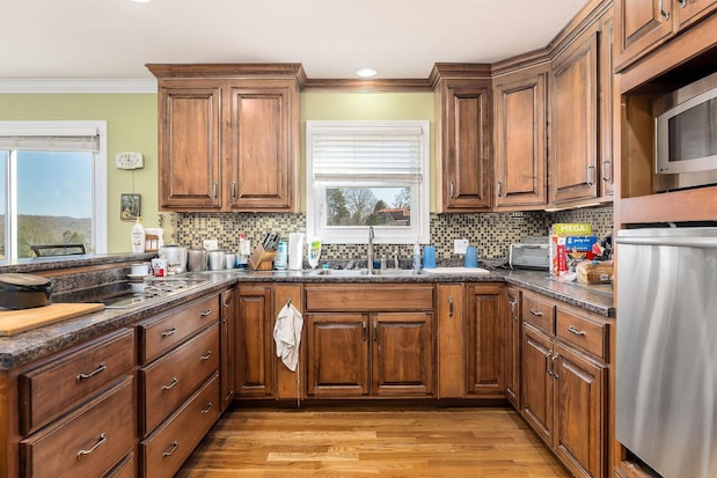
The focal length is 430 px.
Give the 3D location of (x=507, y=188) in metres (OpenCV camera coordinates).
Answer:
(1.07, -0.36, 3.06)

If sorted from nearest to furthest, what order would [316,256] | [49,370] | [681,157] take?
1. [49,370]
2. [681,157]
3. [316,256]

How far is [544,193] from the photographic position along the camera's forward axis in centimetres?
288

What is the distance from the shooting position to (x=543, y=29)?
2.62 m

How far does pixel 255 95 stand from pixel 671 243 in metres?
2.73

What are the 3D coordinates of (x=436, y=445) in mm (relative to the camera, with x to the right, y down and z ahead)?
(427, 1134, 2345)

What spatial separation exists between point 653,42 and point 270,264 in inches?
101

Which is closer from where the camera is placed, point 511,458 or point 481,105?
point 511,458

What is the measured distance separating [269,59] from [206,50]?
0.42m

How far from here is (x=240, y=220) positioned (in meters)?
3.44

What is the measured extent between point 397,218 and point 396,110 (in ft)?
2.86

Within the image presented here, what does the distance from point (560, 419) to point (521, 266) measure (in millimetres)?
1315

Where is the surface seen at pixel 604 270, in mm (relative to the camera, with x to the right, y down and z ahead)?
(1280, 163, 2226)

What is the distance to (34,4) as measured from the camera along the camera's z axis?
2.37 meters

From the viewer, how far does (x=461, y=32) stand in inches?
105

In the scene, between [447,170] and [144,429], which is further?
[447,170]

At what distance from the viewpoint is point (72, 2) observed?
2357 mm

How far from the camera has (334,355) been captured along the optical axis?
2.78 m

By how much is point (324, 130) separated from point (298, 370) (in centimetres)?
187

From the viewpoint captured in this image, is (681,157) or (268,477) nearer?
(681,157)

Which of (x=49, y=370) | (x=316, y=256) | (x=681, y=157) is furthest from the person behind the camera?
(x=316, y=256)

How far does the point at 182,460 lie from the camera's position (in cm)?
193

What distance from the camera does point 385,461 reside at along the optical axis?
85.3 inches
